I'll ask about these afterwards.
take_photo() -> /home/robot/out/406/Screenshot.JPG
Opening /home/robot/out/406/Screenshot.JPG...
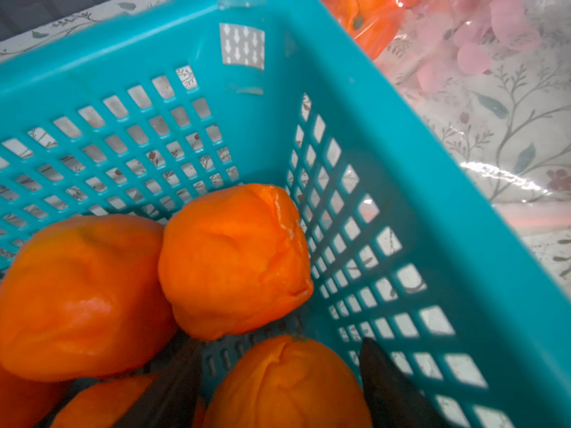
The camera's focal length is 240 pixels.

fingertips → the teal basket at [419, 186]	7.6 cm
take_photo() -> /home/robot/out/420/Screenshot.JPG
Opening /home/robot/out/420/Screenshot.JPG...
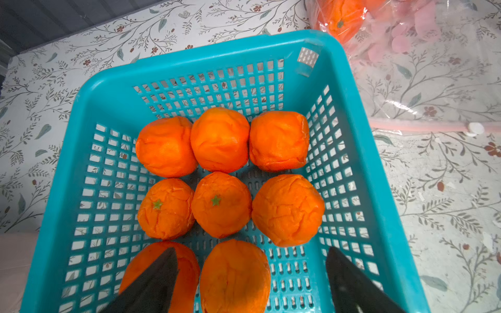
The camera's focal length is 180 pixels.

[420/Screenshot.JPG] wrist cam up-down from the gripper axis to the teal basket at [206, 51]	9.6 cm up
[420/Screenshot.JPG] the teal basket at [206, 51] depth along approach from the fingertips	13.1 cm
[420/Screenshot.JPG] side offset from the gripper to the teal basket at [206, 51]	4.3 cm left
